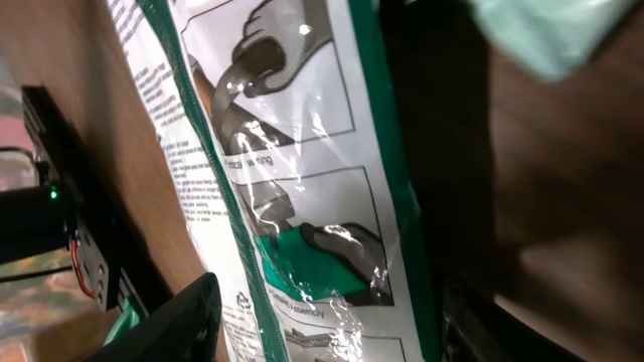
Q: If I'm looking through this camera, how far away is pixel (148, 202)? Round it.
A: It's roughly 0.25 m from the lens.
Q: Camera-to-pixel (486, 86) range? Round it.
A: About 0.09 m.
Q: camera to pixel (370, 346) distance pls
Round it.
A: 0.09 m, roughly.
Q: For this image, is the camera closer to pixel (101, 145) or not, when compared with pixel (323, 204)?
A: no
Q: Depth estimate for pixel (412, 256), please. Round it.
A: About 0.08 m.
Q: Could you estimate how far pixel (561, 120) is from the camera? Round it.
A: Somewhere near 0.08 m.
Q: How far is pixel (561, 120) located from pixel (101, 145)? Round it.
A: Somewhere around 0.34 m.
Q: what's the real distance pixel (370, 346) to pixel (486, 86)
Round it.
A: About 0.08 m apart.
